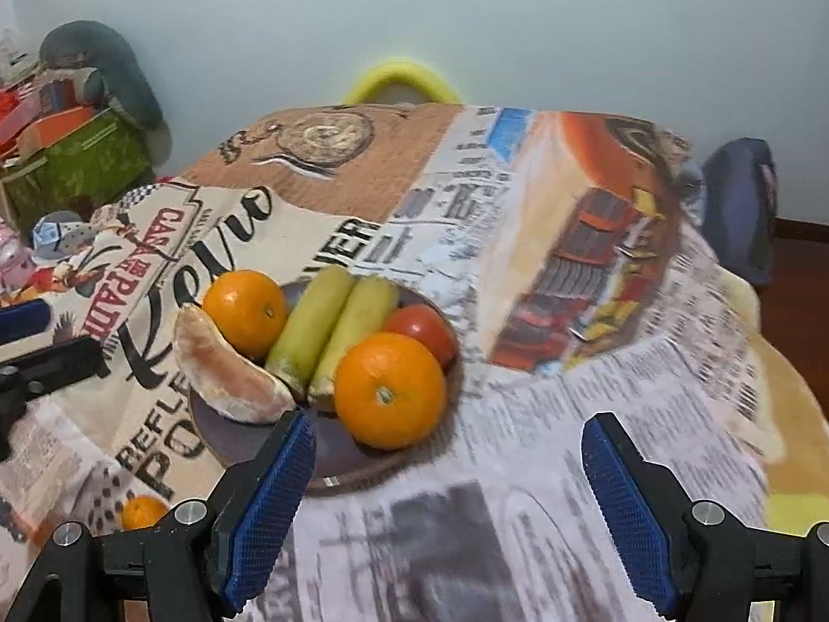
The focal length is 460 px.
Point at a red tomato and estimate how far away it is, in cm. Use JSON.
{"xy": [420, 322], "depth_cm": 28.9}
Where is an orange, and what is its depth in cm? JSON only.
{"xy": [391, 386], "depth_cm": 23.6}
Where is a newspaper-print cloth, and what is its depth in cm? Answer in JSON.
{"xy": [478, 204], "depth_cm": 46.2}
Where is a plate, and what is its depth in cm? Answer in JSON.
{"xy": [346, 466], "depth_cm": 25.0}
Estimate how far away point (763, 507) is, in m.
0.21
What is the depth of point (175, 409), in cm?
29.6
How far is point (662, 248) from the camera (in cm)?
41.6
